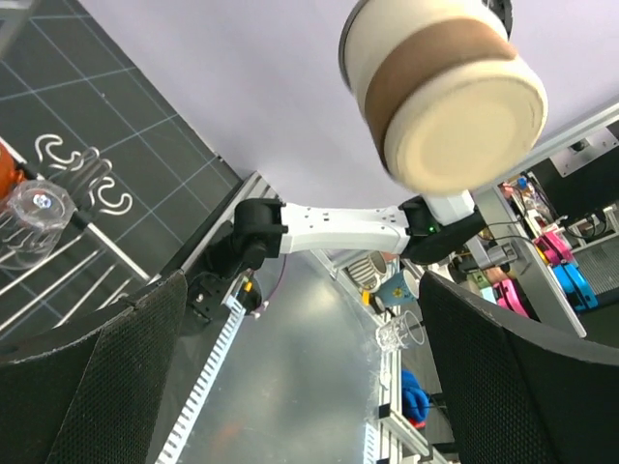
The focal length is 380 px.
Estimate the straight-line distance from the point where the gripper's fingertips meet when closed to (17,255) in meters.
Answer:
0.324

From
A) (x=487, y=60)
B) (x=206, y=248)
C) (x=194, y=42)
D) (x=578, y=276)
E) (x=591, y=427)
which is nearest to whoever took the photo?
(x=591, y=427)

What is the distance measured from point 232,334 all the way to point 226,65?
500 mm

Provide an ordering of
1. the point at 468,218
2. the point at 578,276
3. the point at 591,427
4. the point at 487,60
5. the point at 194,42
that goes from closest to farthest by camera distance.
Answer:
the point at 591,427
the point at 487,60
the point at 468,218
the point at 194,42
the point at 578,276

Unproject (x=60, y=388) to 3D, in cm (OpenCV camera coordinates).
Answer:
(-4.9, 3.0, 7.4)

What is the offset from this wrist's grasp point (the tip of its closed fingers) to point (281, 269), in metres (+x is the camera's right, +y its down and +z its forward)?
(-0.053, 0.051, 0.607)

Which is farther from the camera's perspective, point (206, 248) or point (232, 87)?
point (232, 87)

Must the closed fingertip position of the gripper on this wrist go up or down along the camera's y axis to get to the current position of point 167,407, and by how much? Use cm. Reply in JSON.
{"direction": "down", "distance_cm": 18.4}

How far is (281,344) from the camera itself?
2.135 ft

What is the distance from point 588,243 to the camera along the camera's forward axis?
4.392 meters

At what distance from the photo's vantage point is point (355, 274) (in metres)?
0.957

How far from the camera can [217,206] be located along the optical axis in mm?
698

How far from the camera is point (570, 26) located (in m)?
0.609

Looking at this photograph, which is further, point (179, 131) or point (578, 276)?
point (578, 276)

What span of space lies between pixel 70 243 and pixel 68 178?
8.2 cm

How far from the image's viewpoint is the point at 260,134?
79.0 centimetres

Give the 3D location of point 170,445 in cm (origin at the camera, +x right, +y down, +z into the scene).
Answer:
(-15.6, 23.6, 42.1)

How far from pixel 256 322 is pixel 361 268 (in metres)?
0.391

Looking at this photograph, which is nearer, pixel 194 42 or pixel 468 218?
pixel 468 218

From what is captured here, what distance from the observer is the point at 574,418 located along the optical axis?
65 mm

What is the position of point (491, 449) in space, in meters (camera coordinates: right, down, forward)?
(0.045, 0.054, 0.094)

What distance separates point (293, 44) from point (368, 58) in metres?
0.598

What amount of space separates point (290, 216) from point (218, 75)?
372 mm

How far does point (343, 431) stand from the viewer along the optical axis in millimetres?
667

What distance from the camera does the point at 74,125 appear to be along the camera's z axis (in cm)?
53.2

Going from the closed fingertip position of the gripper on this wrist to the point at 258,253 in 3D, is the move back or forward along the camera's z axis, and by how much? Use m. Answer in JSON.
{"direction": "forward", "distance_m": 0.373}

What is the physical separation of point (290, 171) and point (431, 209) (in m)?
0.376
